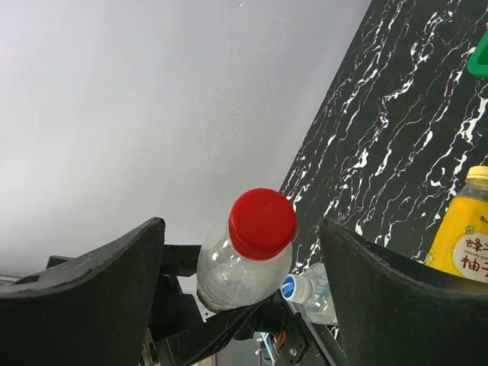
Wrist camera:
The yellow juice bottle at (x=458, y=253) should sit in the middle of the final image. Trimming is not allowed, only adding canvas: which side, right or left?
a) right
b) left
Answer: a
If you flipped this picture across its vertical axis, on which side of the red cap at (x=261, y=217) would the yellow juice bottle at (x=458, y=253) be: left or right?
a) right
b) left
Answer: b
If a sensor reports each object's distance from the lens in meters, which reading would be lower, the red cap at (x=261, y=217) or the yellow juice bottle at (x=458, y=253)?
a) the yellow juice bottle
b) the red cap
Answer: b
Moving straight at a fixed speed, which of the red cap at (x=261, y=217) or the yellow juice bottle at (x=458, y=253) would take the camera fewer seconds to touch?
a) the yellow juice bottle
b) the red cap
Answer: b
